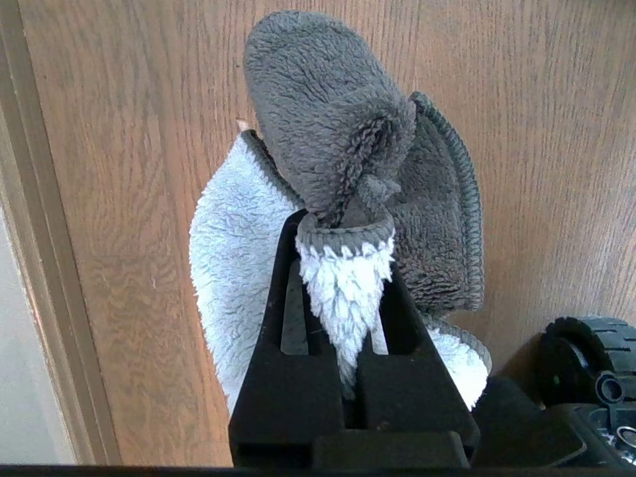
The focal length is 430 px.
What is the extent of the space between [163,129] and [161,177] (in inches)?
2.02

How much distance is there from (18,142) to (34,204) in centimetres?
5.9

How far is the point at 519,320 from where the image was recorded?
554 mm

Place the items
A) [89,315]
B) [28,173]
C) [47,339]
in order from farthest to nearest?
[89,315] → [47,339] → [28,173]

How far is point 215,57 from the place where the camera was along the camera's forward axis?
0.410 meters

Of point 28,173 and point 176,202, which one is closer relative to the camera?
point 28,173

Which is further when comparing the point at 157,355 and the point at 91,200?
the point at 157,355

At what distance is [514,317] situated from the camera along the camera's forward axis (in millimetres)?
552

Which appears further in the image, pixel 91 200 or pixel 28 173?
pixel 91 200

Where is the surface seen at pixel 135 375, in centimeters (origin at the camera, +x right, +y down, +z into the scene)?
(-24.3, 18.3, 55.5)

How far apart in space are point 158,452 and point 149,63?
53.5 centimetres

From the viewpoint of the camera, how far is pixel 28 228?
399 millimetres

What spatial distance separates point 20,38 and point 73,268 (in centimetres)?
23.9

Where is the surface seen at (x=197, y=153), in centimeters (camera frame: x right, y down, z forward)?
(-12.7, -8.8, 44.6)

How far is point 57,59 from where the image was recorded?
39.7 cm

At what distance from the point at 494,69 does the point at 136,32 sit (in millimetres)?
346

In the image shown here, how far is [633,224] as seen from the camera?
50.9cm

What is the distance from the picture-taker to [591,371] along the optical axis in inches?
17.60

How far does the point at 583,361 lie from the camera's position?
464mm

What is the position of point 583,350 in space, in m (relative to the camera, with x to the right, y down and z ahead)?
(0.283, 0.121, 0.477)

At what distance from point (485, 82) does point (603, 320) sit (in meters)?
0.296

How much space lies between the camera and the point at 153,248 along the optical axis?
48.4 cm

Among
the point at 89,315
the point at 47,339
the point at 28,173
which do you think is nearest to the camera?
the point at 28,173
